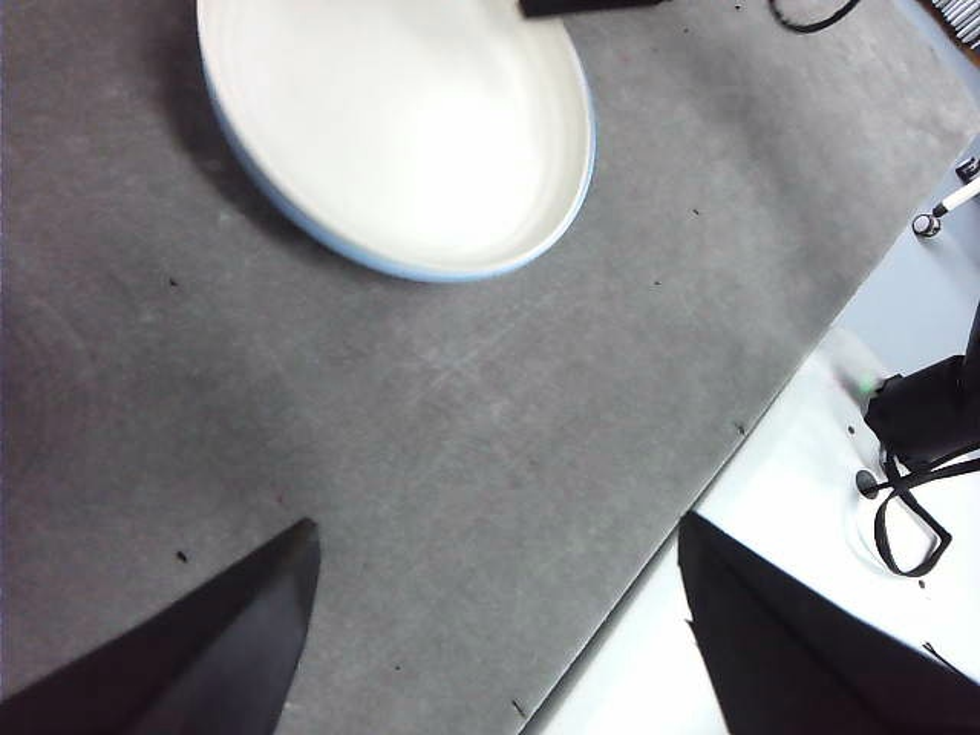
Measured along the approach axis, the fingertips are short of the white plate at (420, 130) by 320 mm.
Lining up the fingers on the white plate means moving them 48 mm left and 59 mm up.
